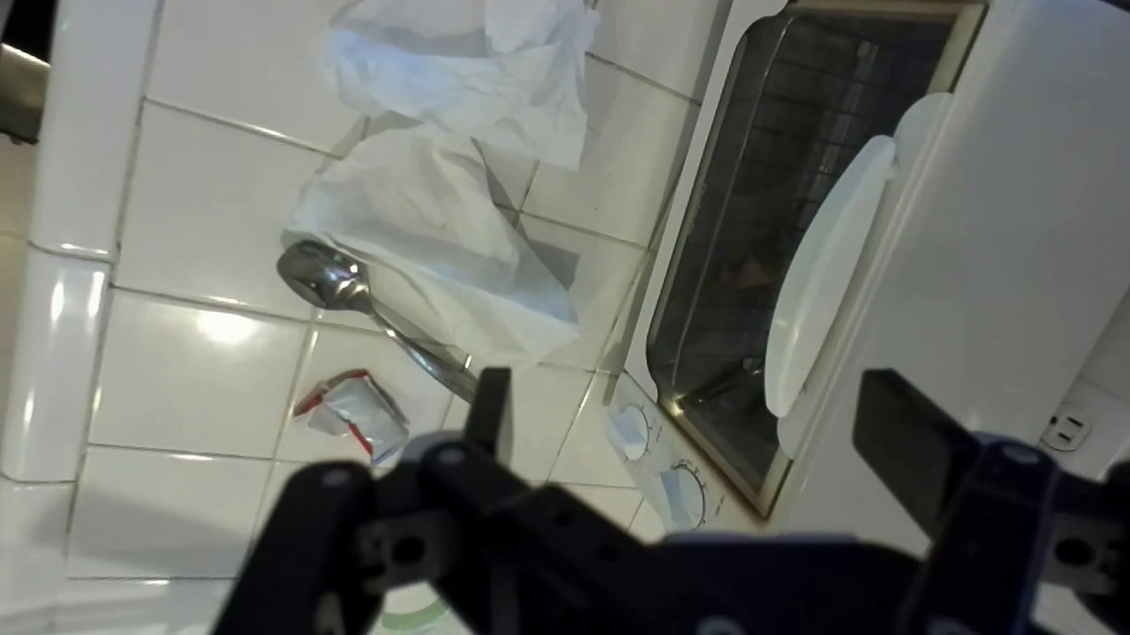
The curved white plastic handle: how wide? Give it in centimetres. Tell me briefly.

About 2.7 cm across.

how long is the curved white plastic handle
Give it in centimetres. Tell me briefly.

14.0 cm, roughly.

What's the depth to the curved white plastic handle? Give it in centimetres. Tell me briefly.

Roughly 29.4 cm.

